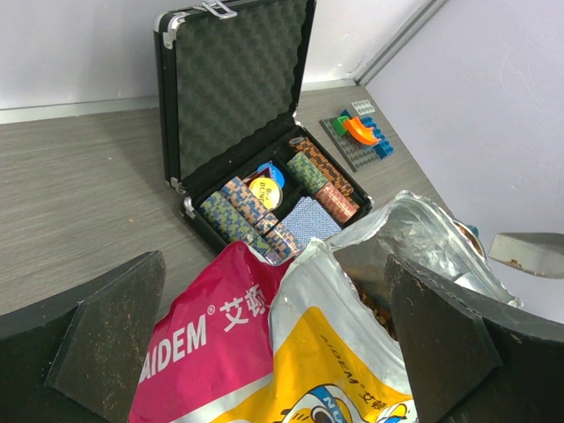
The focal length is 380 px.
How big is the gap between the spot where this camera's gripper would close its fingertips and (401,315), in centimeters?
5.2

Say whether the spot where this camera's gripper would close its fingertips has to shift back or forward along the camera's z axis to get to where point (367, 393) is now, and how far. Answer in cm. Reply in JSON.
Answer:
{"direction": "forward", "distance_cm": 6.0}

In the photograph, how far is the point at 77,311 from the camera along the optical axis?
0.09 meters

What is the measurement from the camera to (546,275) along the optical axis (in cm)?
60.9

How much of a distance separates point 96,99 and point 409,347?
1.809 ft

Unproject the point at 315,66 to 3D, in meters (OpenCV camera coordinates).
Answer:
(0.070, -0.309, 0.810)

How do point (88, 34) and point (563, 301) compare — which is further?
point (563, 301)

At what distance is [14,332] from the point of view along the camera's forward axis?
0.07 m

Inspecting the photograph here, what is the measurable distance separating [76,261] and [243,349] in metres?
0.25

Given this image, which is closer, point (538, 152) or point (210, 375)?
point (210, 375)

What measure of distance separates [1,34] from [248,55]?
0.27 meters

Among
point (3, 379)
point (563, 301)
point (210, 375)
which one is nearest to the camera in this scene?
point (3, 379)

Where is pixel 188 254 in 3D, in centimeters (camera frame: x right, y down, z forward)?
(-12.1, 5.5, 48.9)

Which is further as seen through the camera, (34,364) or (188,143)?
(188,143)

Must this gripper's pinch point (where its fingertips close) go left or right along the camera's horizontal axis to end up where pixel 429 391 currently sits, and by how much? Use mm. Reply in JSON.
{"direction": "right", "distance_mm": 45}

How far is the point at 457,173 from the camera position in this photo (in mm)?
892

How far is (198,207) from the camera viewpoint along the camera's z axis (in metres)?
0.49

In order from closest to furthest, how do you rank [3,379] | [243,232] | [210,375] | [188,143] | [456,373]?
1. [3,379]
2. [456,373]
3. [210,375]
4. [188,143]
5. [243,232]

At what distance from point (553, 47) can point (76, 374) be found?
910 mm

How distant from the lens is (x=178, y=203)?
0.52 meters

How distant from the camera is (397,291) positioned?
0.14 meters

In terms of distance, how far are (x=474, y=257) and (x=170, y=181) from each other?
1.143 ft

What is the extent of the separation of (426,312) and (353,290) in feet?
0.30

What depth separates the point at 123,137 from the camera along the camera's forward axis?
52.2 centimetres

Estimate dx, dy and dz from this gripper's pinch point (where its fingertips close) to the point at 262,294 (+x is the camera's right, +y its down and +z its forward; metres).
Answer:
(-0.010, 0.040, 0.122)

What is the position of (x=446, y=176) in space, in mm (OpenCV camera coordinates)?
(395, -84, 913)

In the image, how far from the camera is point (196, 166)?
1.637 feet
